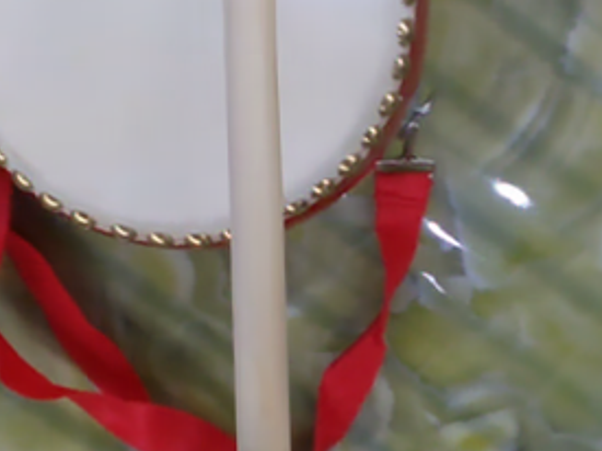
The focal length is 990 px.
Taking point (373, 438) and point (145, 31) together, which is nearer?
point (145, 31)

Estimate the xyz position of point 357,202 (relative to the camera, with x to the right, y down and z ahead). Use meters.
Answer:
(0.026, -0.011, 0.457)

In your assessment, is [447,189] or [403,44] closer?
[403,44]

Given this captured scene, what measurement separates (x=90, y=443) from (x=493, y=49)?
265 millimetres

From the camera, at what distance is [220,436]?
46.4 centimetres

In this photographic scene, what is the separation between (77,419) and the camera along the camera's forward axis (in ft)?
1.558

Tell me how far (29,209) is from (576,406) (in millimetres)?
274

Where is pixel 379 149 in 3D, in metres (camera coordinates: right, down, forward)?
(0.029, -0.028, 0.363)

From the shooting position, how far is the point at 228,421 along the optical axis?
476 mm

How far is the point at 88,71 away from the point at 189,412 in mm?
193

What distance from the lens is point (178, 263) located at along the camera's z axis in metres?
0.462

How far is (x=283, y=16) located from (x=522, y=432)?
0.249m

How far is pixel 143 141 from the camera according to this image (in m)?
0.340

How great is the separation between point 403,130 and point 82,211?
16.1 centimetres

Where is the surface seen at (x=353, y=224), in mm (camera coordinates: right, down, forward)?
(24, 0, 458)

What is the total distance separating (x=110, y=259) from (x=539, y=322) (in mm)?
203

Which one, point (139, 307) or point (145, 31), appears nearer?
point (145, 31)

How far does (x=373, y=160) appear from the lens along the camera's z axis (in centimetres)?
37.0

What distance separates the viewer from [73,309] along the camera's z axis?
453 millimetres

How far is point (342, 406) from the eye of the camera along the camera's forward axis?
0.465 meters

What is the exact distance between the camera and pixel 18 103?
340 mm
